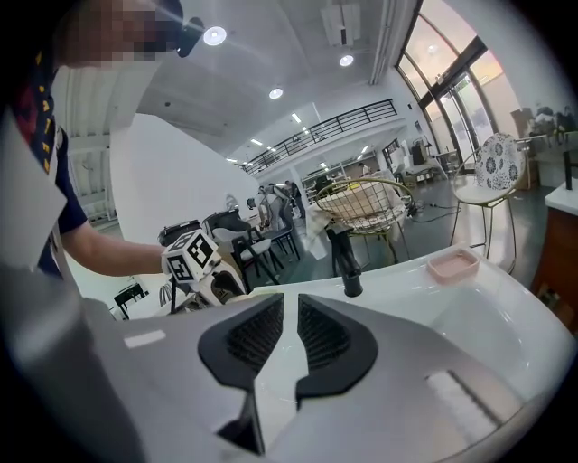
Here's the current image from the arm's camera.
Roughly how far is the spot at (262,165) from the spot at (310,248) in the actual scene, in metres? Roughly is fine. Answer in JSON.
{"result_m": 6.18}
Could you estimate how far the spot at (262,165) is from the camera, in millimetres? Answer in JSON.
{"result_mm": 6155}
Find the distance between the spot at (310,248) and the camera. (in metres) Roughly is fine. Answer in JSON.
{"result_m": 1.09}
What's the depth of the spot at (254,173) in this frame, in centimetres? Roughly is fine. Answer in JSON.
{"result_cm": 616}
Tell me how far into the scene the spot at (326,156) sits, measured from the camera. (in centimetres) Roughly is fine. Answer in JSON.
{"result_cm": 538}
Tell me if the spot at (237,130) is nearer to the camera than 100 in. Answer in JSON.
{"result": false}
